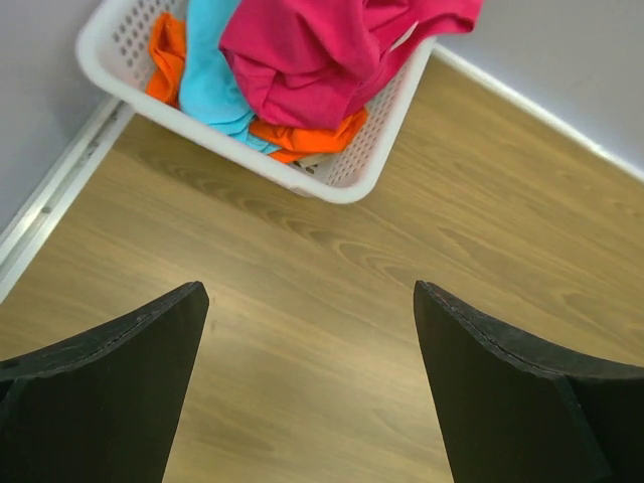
The separation between the fingertips and the pink cloth seen at <309, 60> measures 0.261 m.
